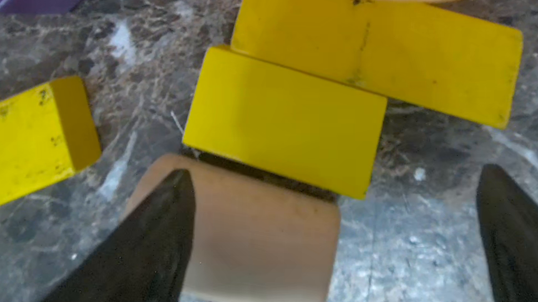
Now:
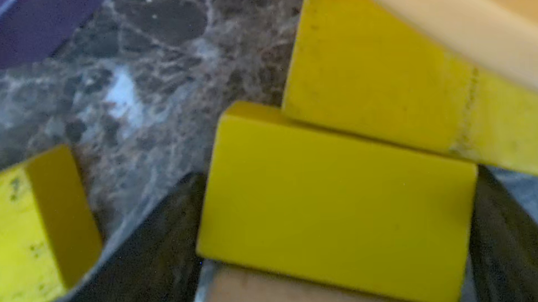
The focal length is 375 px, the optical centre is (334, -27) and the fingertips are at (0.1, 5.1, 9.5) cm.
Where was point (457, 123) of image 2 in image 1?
[353, 60]
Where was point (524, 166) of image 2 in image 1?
[401, 96]
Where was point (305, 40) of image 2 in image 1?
out of view
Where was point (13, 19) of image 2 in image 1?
out of view
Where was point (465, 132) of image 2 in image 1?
[359, 67]
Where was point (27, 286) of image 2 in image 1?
[47, 166]
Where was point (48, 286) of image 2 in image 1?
[62, 167]
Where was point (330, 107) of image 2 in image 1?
[265, 46]
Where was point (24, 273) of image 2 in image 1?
[45, 157]
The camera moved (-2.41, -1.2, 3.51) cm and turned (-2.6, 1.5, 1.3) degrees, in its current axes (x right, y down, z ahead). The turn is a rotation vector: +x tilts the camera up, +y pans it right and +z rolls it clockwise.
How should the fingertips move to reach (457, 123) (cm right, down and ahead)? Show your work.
In image 1: (353, 60)
Lens distortion: small
Corrected for the turn = (353, 60) rotated by (2.6, -1.5, -1.3) degrees = (345, 42)
Parallax in x = 345 - 457 = -112 px
Pixels from centre = 345 - 334 = 11 px
Depth = (focal length * move right - pixels from centre * move ahead) / parallax = (375 * (-2.41) - 11 * 3.51) / (-112) = (-903.75 - 38.61) / (-112) = -942.36 / (-112) = 8.4 cm
Right of the camera: about 2.8 cm
Down from the camera: about 3.2 cm
From the fingertips = (right, down, depth) - fingertips = (2.8, 3.2, 8.4) - (0.1, 5.1, 9.5) = (2.7, -1.9, -1.1) cm
Between the fingers? no
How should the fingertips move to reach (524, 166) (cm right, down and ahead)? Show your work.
In image 1: (401, 96)
Lens distortion: small
Corrected for the turn = (401, 96) rotated by (2.6, -1.5, -1.3) degrees = (393, 76)
Parallax in x = 393 - 524 = -131 px
Pixels from centre = 393 - 334 = 59 px
Depth = (focal length * move right - pixels from centre * move ahead) / parallax = (375 * (-2.41) - 59 * 3.51) / (-131) = (-903.75 - 207.09) / (-131) = -1110.84 / (-131) = 8.5 cm
Right of the camera: about 4.3 cm
Down from the camera: about 4.1 cm
From the fingertips = (right, down, depth) - fingertips = (4.3, 4.1, 8.5) - (0.1, 5.1, 9.5) = (4.2, -1.0, -1.0) cm
Between the fingers? maybe
